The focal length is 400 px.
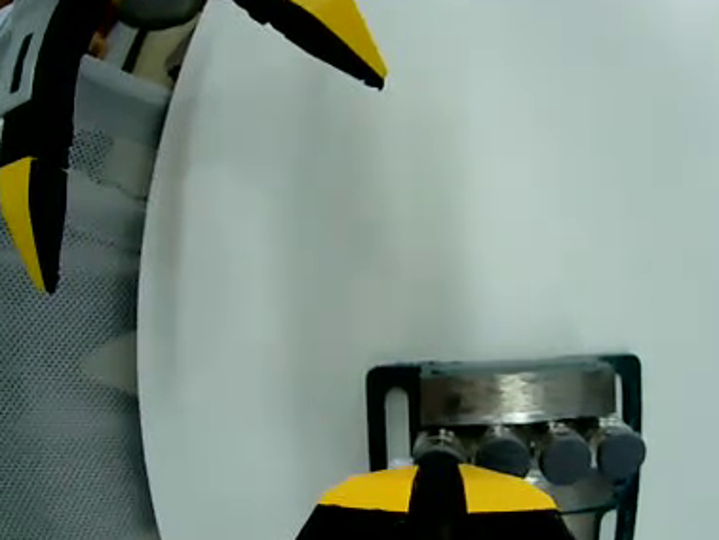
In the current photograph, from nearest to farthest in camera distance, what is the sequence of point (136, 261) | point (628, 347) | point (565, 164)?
point (628, 347)
point (565, 164)
point (136, 261)

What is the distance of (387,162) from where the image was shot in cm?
21.5

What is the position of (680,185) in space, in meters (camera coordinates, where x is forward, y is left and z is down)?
(0.173, -0.179, -0.051)

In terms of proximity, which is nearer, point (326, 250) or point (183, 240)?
point (326, 250)

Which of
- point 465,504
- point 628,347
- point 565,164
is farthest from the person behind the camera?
point 565,164

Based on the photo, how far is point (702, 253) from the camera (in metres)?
0.163

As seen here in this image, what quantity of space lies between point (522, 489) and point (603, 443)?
0.051 m

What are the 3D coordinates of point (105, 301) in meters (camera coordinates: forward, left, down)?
(0.246, 0.182, 0.021)

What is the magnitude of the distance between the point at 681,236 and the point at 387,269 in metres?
0.165

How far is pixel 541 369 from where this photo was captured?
141 millimetres

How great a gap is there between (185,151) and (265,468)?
207 millimetres

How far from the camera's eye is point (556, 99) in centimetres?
19.9

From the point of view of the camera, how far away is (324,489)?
19.1 cm

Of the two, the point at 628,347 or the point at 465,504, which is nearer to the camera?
the point at 465,504

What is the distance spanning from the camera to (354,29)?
13.7 centimetres

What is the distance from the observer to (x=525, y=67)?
8.16 inches

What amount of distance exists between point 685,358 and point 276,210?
24.1cm

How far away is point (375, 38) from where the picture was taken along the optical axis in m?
0.235

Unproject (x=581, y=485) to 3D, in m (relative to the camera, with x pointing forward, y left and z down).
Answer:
(0.124, -0.083, 0.086)

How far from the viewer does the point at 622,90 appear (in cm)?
19.0

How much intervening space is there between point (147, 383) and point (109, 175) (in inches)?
5.85

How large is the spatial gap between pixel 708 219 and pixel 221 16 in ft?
1.262

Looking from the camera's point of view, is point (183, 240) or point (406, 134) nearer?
point (406, 134)
